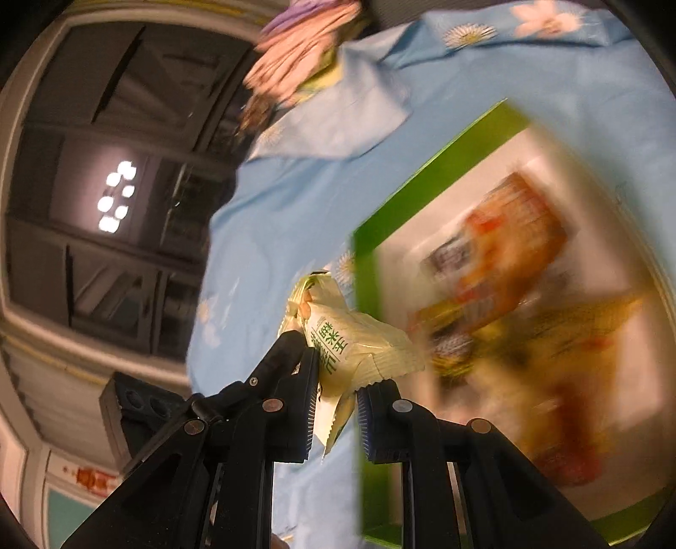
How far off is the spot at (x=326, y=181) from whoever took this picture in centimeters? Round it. 53
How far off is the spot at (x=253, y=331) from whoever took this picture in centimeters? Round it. 69
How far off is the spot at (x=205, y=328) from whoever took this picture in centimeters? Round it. 74
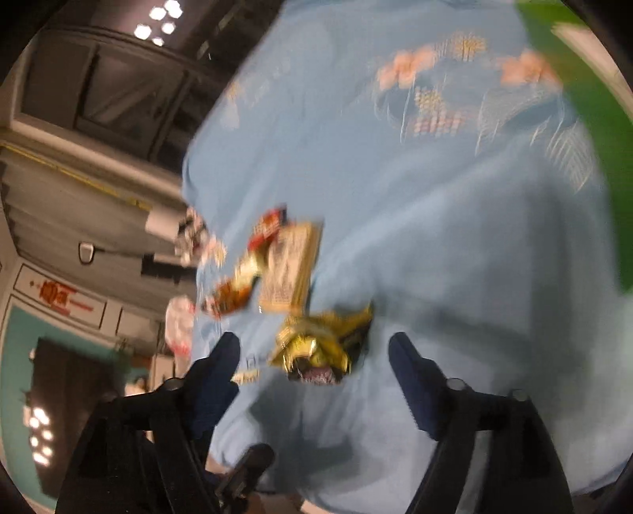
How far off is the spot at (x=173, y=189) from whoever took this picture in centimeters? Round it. 123
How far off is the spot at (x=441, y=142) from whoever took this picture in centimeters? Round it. 17
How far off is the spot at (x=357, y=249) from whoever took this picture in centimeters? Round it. 21
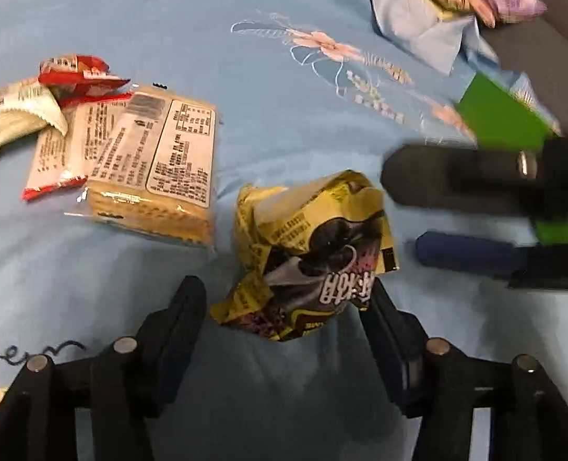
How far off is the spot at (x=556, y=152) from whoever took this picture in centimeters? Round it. 5
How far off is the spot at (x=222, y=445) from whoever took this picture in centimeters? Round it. 9
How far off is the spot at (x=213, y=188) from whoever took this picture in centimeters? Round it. 14
